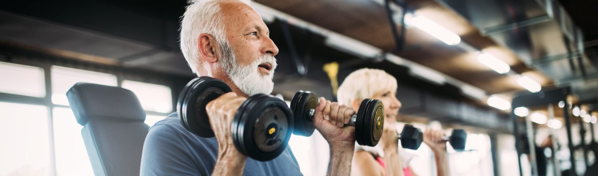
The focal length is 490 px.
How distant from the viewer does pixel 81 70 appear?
6.05 m

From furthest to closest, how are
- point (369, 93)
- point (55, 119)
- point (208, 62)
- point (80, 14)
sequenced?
point (55, 119) > point (80, 14) > point (369, 93) > point (208, 62)

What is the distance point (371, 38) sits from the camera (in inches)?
291

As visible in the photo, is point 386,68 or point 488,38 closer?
point 488,38

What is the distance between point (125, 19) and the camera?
5051 mm

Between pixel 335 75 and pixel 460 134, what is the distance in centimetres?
573

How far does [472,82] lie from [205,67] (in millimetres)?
10956

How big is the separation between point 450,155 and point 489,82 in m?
5.05

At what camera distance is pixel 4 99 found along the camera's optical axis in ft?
16.8

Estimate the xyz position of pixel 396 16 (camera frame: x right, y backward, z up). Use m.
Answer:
(1.28, -6.43, 0.95)

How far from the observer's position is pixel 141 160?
1251mm

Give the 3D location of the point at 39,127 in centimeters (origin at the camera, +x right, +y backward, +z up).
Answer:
(-292, -546, -44)

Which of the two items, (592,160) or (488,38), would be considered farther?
(592,160)

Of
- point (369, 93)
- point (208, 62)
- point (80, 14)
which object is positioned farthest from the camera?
point (80, 14)

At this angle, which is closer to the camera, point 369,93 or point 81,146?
point 369,93

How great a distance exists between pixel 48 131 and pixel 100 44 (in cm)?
129

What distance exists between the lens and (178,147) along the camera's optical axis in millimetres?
1235

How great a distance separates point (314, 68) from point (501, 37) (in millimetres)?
3015

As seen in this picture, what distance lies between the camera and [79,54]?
5.59m

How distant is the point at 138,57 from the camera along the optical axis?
586 centimetres

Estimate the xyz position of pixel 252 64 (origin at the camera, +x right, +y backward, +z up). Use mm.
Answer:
(-139, -1463, 70)

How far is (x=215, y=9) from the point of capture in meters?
1.50

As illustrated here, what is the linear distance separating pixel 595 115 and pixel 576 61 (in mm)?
9302
